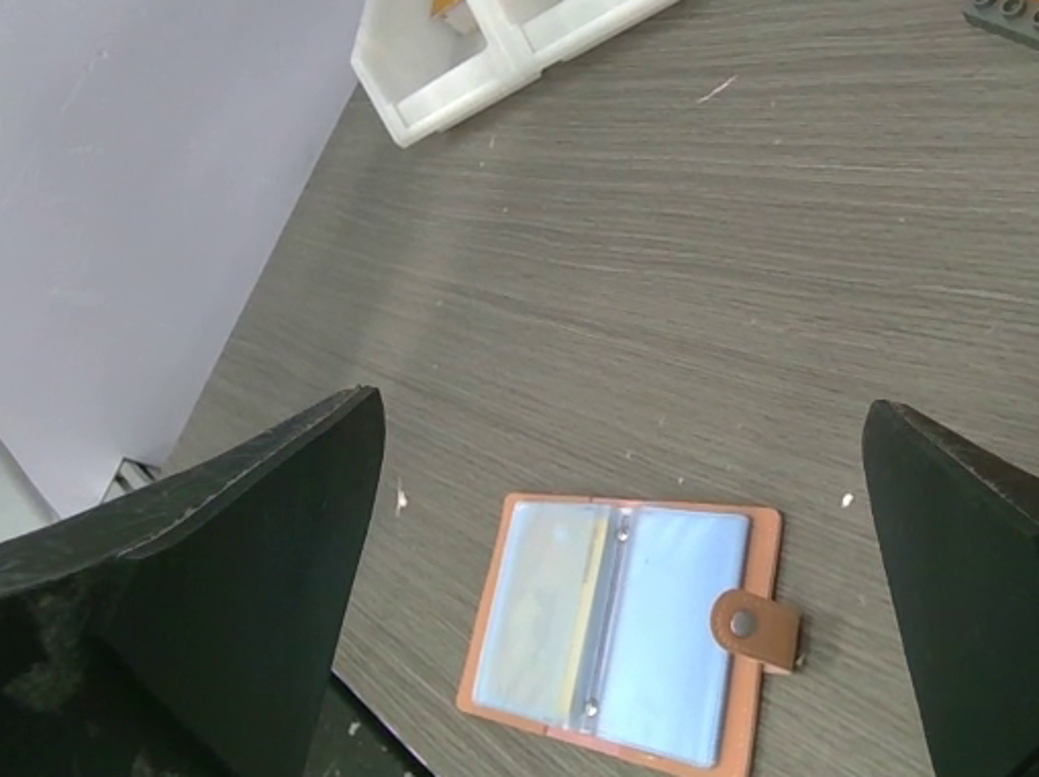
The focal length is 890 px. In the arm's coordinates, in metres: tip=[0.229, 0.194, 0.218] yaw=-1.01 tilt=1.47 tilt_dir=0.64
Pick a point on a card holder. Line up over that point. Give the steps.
Card holder: pixel (605, 667)
Where the gripper would land: (1013, 635)
Offset right in the image ~ -0.164 m
Offset up in the image ~ 0.007 m (measured parallel to the ground, though from here the point appears below the landing spot)
Image right, in the arm's axes = (cos(yaw), sin(yaw)) = (cos(-1.01), sin(-1.01)) = (0.532, -0.847)
Image up, in the arm's axes = (-sin(yaw), cos(yaw)) = (0.847, 0.532)
Move = offset right * image right + offset up * image up = -0.164 * (0.532, -0.847) + 0.007 * (0.847, 0.532) = (-0.081, 0.143) m
Target = tip + move = (0.229, 0.194) + (-0.081, 0.143) = (0.148, 0.337) m
Distance to move = sqrt((-0.081)**2 + 0.143**2) = 0.164 m
Already lined up (within 0.02 m)? 0.164 >= 0.02, so no
